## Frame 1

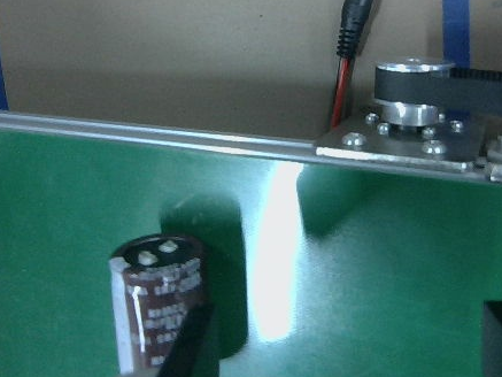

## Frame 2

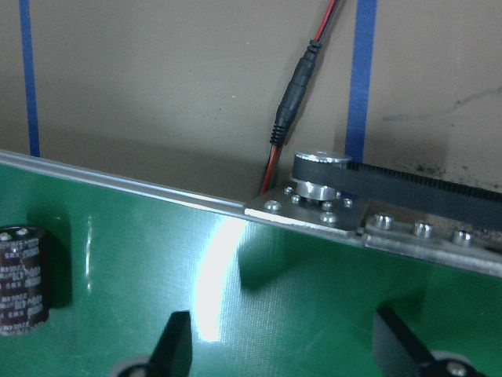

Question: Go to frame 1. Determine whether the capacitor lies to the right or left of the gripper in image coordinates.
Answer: left

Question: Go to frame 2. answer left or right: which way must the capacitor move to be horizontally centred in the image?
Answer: right

